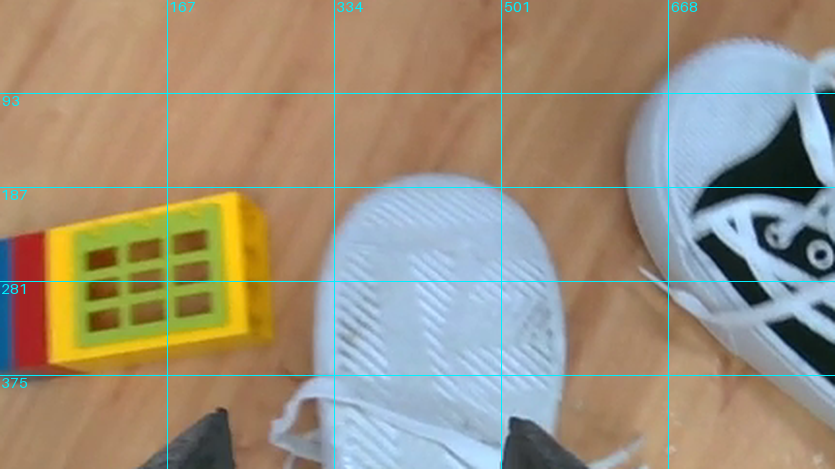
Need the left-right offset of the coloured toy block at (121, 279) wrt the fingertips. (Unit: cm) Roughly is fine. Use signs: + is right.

-11

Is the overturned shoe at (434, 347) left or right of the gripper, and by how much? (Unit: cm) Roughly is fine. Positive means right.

2

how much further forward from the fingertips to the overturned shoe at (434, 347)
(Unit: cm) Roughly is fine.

11

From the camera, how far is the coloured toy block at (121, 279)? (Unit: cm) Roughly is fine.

37

